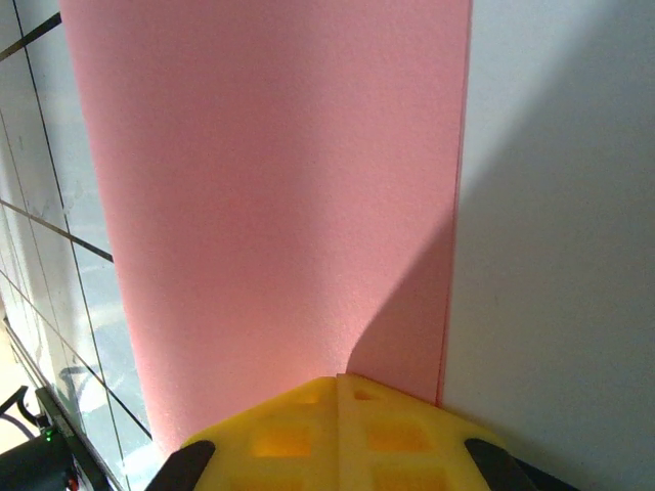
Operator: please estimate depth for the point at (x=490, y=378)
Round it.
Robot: It's 7 cm away.
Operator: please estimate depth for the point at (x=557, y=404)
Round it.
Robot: It's 6 cm away.
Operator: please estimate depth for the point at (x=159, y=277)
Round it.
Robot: It's 15 cm away.
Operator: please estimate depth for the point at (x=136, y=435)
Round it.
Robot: It's 24 cm away.
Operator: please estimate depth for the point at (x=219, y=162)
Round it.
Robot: It's 10 cm away.
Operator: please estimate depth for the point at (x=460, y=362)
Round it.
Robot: It's 7 cm away.
